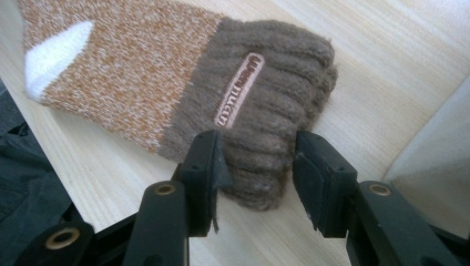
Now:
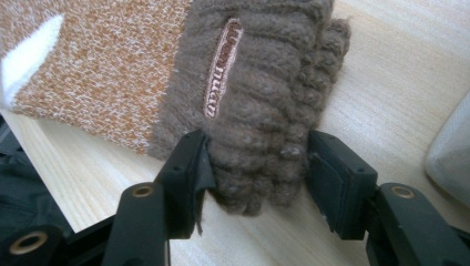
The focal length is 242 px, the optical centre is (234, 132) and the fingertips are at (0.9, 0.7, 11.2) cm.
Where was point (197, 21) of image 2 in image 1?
[222, 48]
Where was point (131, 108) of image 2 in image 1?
[148, 112]
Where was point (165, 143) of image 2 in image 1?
[174, 145]
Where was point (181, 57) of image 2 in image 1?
[199, 73]
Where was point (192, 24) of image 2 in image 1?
[215, 50]
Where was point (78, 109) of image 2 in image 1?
[101, 107]
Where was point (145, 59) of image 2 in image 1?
[165, 71]
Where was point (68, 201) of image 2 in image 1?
[76, 186]
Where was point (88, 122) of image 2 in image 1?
[108, 120]
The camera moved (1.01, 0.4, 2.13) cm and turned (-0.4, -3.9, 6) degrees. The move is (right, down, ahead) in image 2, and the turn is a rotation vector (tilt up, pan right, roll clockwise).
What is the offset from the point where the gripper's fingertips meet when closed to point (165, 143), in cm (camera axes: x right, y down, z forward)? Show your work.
In image 1: (174, 145)
Lens distortion: small
With the camera's turn undone = (174, 145) rotated by (0.4, 3.9, -6) degrees = (193, 148)
Shift in x = 193 - 165 = 28 px
Pixels from centre = 193 - 234 = -41 px
Depth = (focal length * move right - pixels from centre * move ahead) / shift = (242 * 1.01 - (-41) * 2.13) / 28 = (244.42 - (-87.33)) / 28 = 331.75 / 28 = 11.8 cm
Right of the camera = (x - centre x) * depth / focal length = (165 - 234) * 11.8 / 242 = -3.4 cm
Down from the camera = (y - centre y) * depth / focal length = (143 - 132) * 11.8 / 242 = 0.5 cm
From the fingertips = (right, down, depth) - fingertips = (-3.4, 0.5, 11.8) - (0.9, 0.7, 11.2) = (-4.3, -0.2, 0.6) cm
Between the fingers? maybe
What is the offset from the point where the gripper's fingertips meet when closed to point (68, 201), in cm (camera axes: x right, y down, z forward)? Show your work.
In image 1: (76, 186)
Lens distortion: small
With the camera's turn undone = (76, 186) rotated by (0.4, 3.9, -6) degrees = (105, 197)
Shift in x = 105 - 68 = 37 px
Pixels from centre = 105 - 234 = -129 px
Depth = (focal length * move right - pixels from centre * move ahead) / shift = (242 * 1.01 - (-129) * 2.13) / 37 = (244.42 - (-274.77)) / 37 = 519.19 / 37 = 14.0 cm
Right of the camera = (x - centre x) * depth / focal length = (68 - 234) * 14.0 / 242 = -9.6 cm
Down from the camera = (y - centre y) * depth / focal length = (201 - 132) * 14.0 / 242 = 4.0 cm
From the fingertips = (right, down, depth) - fingertips = (-9.6, 4.0, 14.0) - (0.9, 0.7, 11.2) = (-10.5, 3.3, 2.8) cm
Between the fingers? no
